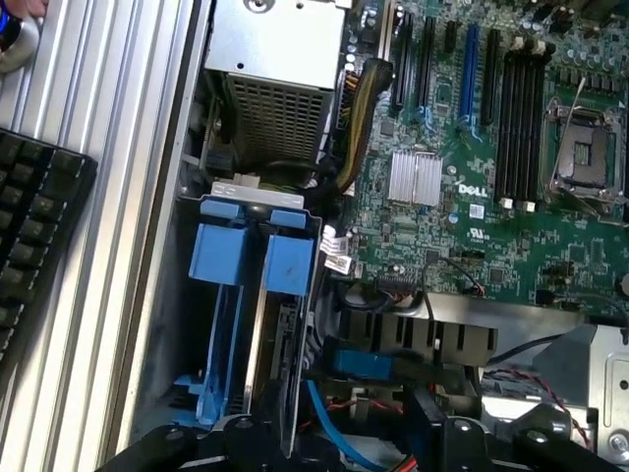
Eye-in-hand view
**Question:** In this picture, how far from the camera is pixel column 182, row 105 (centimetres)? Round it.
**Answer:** 17 cm

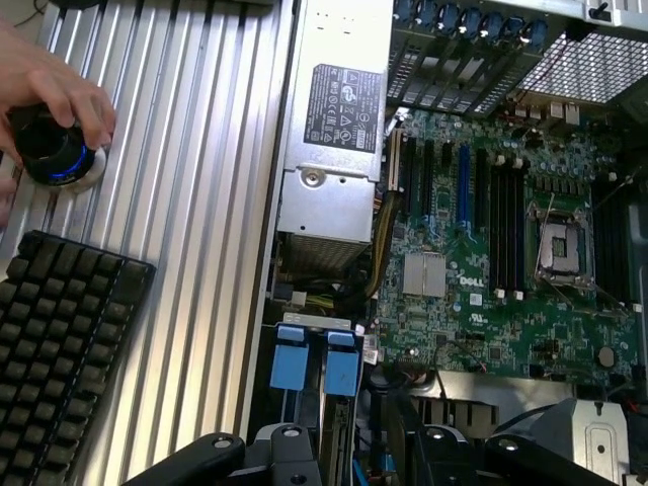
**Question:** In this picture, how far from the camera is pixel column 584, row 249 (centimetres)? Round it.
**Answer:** 44 cm

